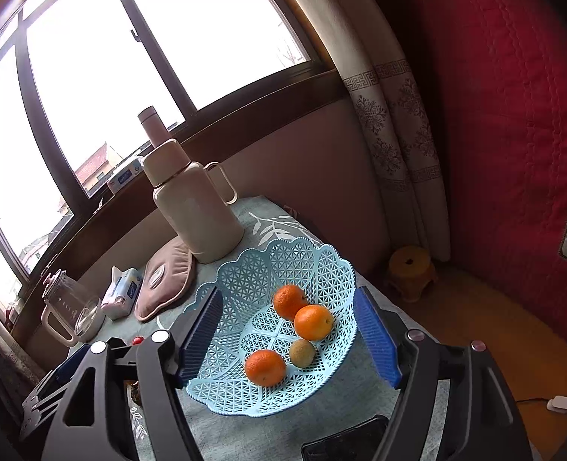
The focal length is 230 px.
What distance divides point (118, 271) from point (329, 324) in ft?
1.86

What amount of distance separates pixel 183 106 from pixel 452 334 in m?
1.31

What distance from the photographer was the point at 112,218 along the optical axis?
21.93 inches

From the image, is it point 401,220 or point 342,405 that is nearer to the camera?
point 342,405

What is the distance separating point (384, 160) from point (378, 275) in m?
0.58

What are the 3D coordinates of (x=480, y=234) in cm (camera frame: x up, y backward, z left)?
(-1.5, -67.9, -79.1)

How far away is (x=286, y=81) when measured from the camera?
732 millimetres

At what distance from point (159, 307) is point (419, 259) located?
978mm

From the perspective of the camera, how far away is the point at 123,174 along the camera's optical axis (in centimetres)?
53.7

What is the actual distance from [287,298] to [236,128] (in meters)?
0.56

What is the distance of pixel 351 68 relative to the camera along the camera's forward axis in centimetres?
58.5

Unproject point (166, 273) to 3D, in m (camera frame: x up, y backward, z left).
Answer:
(-0.085, -0.407, 0.231)

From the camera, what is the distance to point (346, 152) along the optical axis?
0.80 metres

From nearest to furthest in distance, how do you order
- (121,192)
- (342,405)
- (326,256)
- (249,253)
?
1. (342,405)
2. (326,256)
3. (249,253)
4. (121,192)

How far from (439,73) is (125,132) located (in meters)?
1.10

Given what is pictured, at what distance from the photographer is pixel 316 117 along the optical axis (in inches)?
28.05

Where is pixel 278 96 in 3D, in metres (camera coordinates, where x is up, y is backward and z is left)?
(0.419, -0.638, 0.015)

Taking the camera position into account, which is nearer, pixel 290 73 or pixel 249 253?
pixel 249 253

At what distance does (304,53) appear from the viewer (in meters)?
0.71

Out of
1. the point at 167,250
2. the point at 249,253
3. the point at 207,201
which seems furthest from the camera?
the point at 167,250

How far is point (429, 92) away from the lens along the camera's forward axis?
59.5cm

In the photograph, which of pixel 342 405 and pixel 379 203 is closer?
pixel 342 405

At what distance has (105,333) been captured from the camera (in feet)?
1.34
